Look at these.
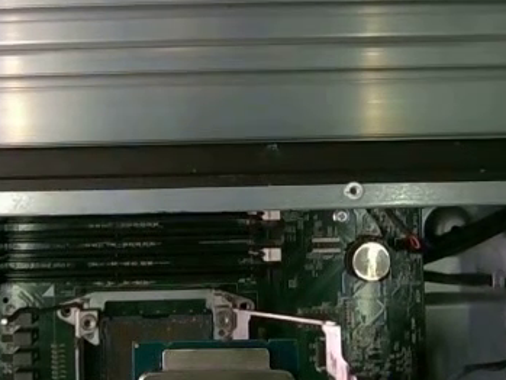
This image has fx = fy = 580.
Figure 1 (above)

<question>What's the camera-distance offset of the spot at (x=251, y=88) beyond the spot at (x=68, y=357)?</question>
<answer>46 mm</answer>
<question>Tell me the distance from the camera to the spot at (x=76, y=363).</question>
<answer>289 mm</answer>
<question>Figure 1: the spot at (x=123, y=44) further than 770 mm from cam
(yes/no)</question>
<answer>no</answer>
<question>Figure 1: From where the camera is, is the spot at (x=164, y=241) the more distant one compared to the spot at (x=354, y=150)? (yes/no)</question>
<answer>yes</answer>
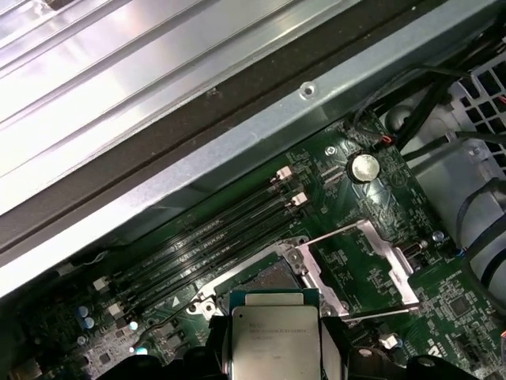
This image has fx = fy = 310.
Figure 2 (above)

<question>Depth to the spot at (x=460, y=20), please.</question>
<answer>85 mm</answer>
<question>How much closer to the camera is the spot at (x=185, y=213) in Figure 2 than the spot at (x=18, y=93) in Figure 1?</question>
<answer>90 mm</answer>
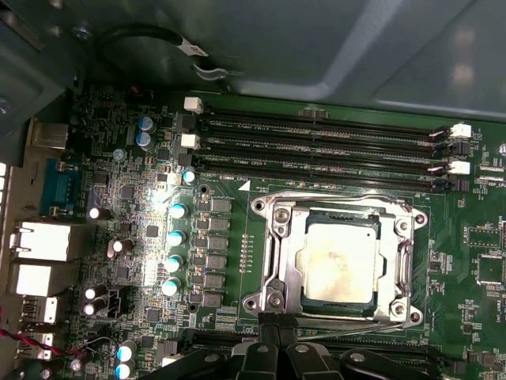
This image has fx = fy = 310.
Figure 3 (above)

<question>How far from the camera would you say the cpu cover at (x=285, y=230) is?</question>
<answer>175 mm</answer>
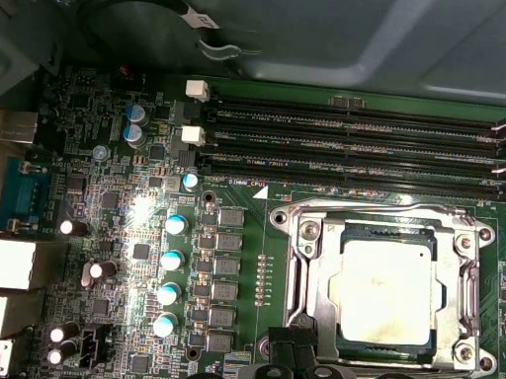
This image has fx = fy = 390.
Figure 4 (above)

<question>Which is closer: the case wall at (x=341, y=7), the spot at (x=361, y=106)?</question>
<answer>the case wall at (x=341, y=7)</answer>
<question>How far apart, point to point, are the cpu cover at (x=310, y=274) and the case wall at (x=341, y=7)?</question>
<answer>104 mm</answer>
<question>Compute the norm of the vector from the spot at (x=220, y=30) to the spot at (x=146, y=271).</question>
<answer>104 mm</answer>
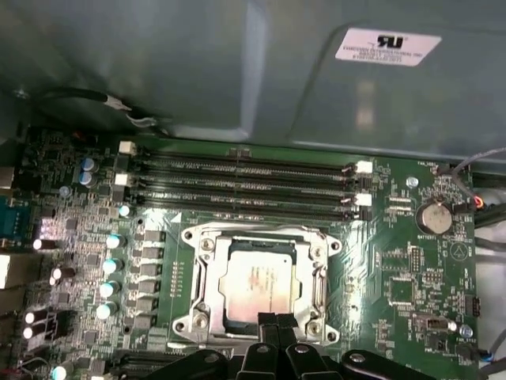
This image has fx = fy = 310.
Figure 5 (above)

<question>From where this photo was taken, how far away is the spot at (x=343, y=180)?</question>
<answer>207 mm</answer>
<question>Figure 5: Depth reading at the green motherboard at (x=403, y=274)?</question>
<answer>203 mm</answer>
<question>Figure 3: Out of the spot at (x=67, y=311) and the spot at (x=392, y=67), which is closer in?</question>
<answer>the spot at (x=392, y=67)</answer>
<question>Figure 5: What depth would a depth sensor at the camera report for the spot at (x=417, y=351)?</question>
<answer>196 mm</answer>
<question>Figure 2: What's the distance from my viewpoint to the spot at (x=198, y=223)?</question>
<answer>229 mm</answer>
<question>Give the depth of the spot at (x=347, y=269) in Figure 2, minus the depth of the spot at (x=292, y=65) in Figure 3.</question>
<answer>74 mm</answer>
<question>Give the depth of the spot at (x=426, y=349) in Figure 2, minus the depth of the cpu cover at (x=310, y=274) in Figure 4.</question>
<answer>61 mm</answer>
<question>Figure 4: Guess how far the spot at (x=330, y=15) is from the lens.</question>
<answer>136 mm</answer>
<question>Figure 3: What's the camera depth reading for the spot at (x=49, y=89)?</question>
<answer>125 mm</answer>
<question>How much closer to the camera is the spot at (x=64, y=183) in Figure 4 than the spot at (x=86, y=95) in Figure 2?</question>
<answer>89 mm</answer>
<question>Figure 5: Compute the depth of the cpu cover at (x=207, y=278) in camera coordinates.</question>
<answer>191 mm</answer>
